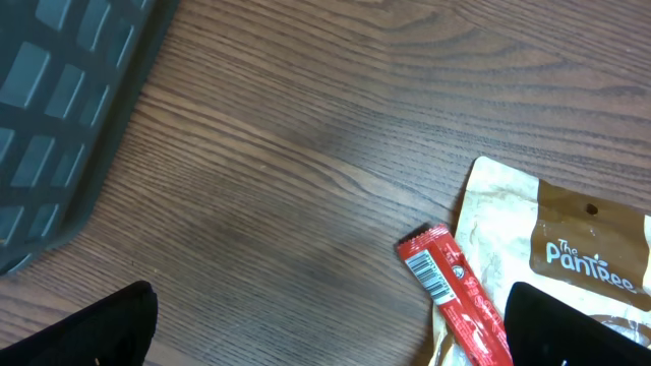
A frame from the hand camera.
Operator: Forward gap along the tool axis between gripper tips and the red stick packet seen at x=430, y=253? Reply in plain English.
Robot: Looking down the gripper's axis, the fingertips are behind the red stick packet by 9.5cm.
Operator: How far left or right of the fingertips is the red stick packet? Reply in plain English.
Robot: Measured sideways from the fingers, the position of the red stick packet is 6.5cm right.
